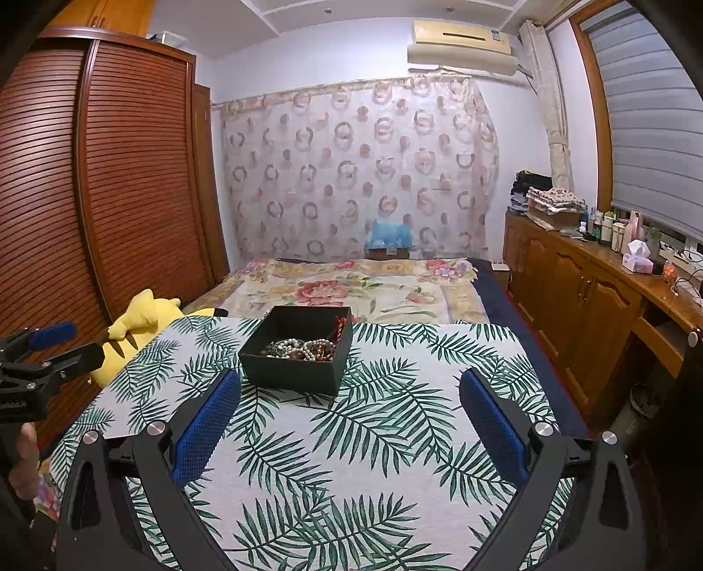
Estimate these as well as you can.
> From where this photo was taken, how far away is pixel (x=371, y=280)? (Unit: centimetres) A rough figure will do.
Around 136 cm.
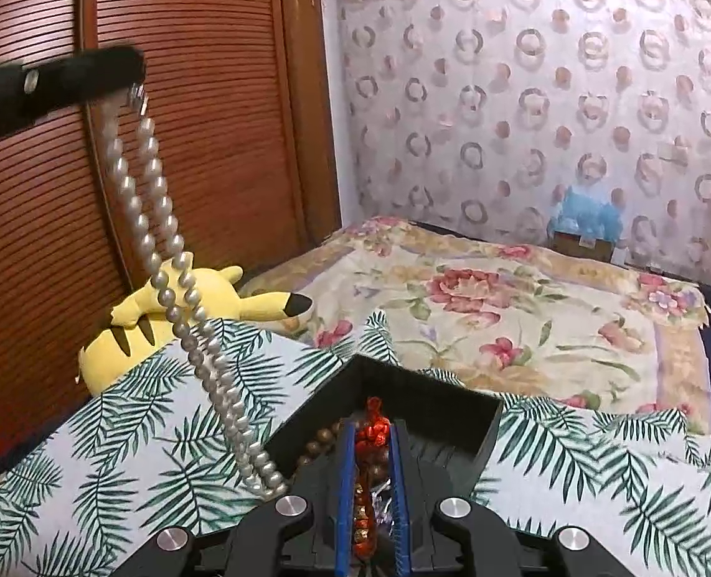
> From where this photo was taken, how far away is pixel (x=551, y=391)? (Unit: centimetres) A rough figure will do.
Around 68 cm.
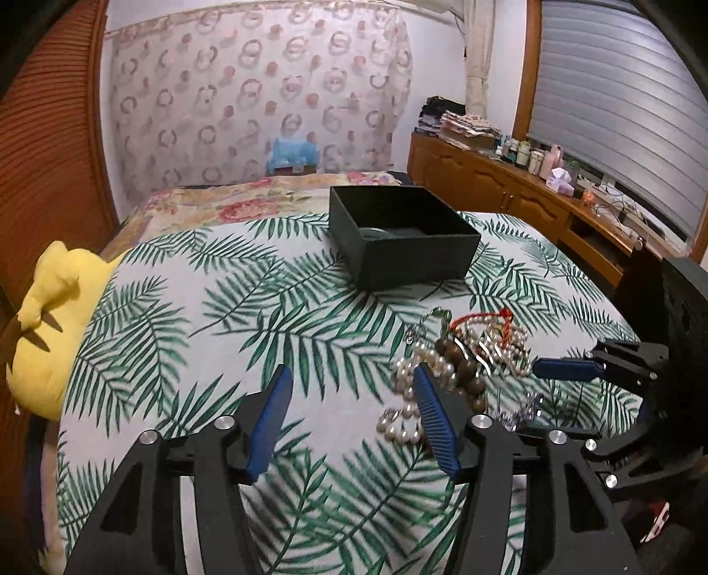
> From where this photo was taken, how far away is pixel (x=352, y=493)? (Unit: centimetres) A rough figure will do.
Around 13 cm.
